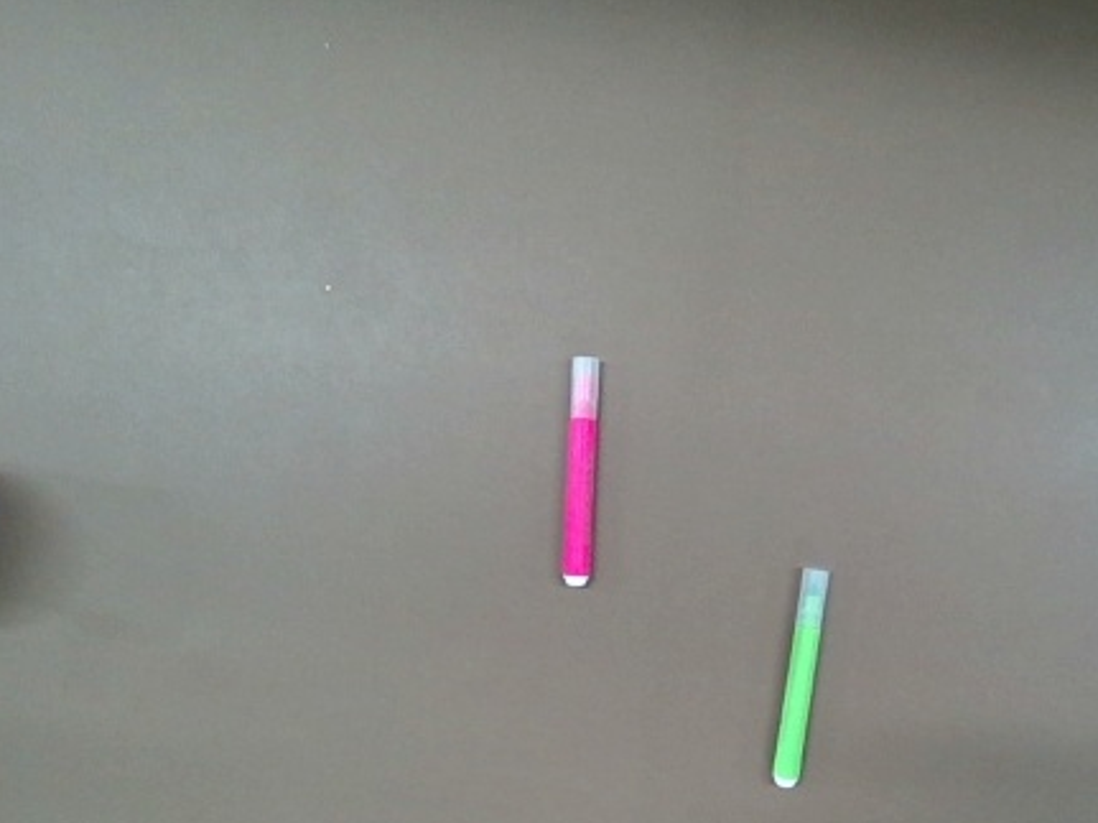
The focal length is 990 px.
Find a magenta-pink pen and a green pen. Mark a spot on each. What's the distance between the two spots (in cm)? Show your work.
Magenta-pink pen: pixel (587, 370), depth: about 57.1 cm
Green pen: pixel (813, 579), depth: about 58.3 cm
Difference in the image plane: about 18.0 cm
Depth difference = 58.3 - 57.1 = 1.2 cm
Straight-line distance = sqrt(difference in the image plane^2 + depth difference^2) = sqrt(18.0^2 + 1.2^2) = 18.0 cm
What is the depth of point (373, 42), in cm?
56.0
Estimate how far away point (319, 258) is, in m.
0.570
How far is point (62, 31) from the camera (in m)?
0.557
